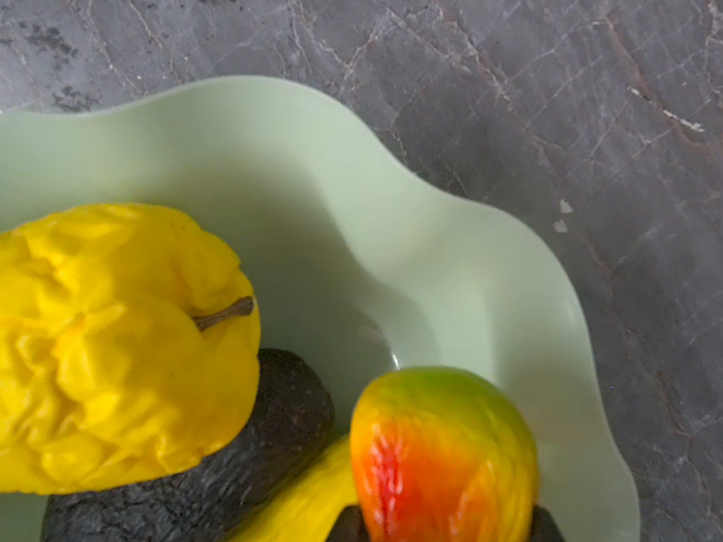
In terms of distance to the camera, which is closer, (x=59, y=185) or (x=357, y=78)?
(x=59, y=185)

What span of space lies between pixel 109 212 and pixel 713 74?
0.677ft

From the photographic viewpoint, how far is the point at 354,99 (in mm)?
180

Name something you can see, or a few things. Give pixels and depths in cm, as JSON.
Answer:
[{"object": "pale green fruit bowl", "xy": [228, 115], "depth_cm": 12.3}, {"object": "dark oval fruit", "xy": [166, 516], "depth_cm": 15.0}, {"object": "lumpy yellow fruit", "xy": [69, 342], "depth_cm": 10.8}]

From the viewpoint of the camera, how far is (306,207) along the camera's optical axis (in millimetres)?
146

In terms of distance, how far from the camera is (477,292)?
134 mm

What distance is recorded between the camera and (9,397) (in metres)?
0.108

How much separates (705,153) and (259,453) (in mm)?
189

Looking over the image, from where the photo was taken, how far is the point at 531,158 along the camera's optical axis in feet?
0.583

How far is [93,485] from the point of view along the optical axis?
0.397ft

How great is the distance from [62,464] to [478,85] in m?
0.157

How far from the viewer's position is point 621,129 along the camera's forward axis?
173mm

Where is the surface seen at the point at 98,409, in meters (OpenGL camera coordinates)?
(-0.050, -0.025, -0.110)

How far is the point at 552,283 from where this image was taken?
12.4 centimetres

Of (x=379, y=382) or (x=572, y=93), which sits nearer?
(x=379, y=382)

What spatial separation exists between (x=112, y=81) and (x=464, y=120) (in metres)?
0.123

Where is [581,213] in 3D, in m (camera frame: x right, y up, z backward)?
(0.086, 0.021, -0.178)

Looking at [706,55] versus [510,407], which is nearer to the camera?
[510,407]
